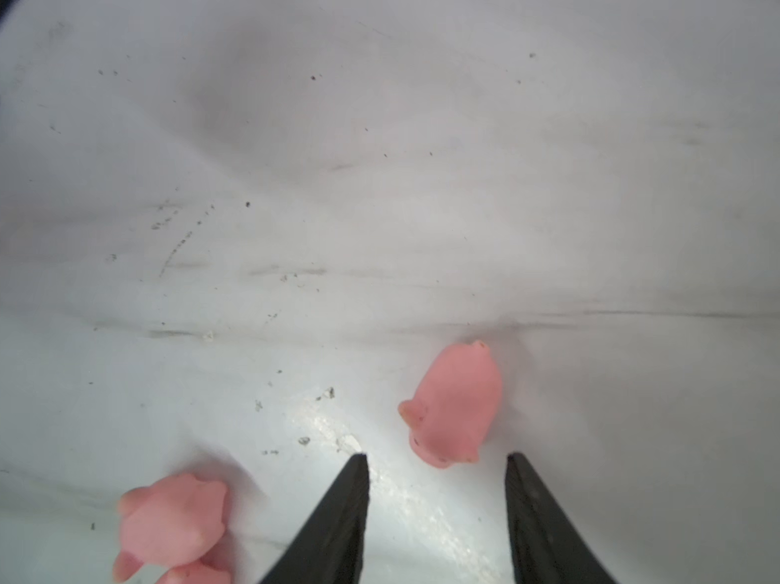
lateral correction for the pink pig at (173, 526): left
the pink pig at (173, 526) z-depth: 138mm
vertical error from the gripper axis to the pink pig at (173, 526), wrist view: down 58mm
